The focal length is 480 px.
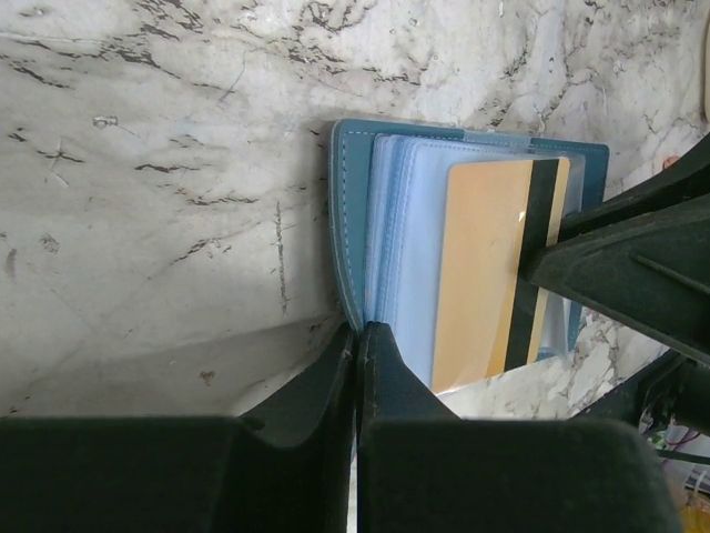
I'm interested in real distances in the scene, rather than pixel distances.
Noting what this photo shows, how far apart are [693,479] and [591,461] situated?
0.89 meters

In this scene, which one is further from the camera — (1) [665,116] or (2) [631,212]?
(1) [665,116]

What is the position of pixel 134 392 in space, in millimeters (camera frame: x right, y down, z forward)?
(-53, 31, 119)

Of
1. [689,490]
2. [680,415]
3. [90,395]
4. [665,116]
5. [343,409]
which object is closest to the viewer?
[343,409]

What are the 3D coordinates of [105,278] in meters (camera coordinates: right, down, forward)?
(-0.054, 0.003, 0.108)

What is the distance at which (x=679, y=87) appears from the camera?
0.28 meters

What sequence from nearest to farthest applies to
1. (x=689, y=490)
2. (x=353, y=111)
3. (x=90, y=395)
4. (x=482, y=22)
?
(x=90, y=395)
(x=353, y=111)
(x=482, y=22)
(x=689, y=490)

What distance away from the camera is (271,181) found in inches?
4.99

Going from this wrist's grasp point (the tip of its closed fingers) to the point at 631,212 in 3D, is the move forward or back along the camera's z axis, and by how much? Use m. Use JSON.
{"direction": "forward", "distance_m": 0.030}

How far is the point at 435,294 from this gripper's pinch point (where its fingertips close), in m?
0.03

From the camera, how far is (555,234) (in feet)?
0.60

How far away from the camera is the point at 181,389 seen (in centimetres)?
12.7

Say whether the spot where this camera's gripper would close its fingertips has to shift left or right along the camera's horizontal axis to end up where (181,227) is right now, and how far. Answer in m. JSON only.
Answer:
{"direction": "left", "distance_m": 0.043}

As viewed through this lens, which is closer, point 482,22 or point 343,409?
point 343,409

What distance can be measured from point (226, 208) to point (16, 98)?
0.05 metres

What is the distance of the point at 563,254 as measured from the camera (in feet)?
0.55

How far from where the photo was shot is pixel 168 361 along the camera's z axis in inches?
4.82

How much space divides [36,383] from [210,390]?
0.04m

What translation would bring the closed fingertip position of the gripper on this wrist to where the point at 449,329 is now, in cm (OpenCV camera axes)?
(3.1, 0.1, 1.7)

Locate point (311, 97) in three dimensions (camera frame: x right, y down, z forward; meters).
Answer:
(-0.011, -0.044, 0.127)

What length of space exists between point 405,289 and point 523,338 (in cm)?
7.0

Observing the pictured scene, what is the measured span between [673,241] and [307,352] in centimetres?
13.2

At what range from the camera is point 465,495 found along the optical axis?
1.17 inches

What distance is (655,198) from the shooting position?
6.99 inches

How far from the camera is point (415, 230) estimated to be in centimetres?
14.6

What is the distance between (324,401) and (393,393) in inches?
0.50

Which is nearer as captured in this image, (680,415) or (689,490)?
(680,415)
